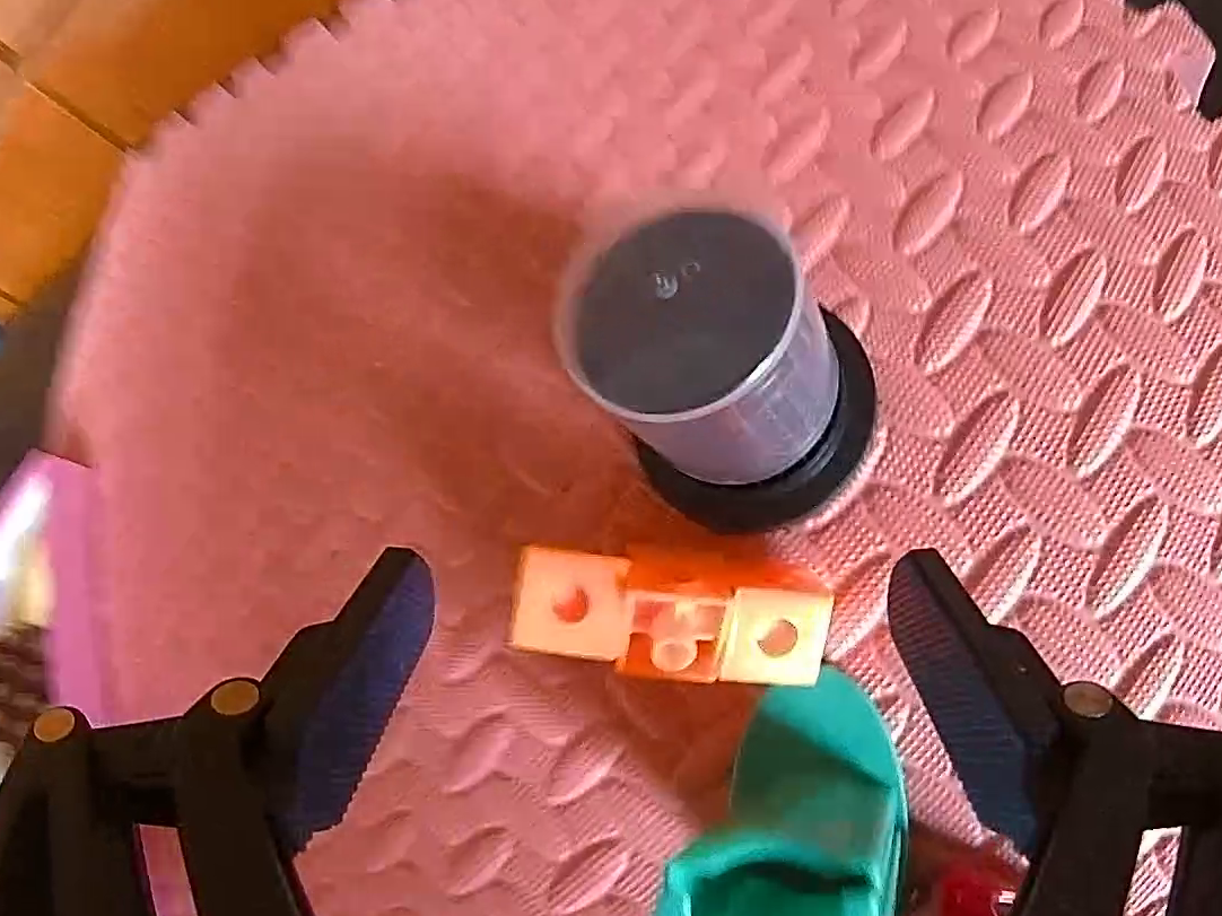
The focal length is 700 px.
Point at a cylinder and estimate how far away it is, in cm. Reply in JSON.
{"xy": [689, 321], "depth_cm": 11.0}
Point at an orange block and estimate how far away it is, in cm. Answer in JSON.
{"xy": [652, 611], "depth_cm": 12.1}
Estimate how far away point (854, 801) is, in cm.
10.0
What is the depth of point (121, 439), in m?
0.27
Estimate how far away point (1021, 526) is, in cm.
13.4
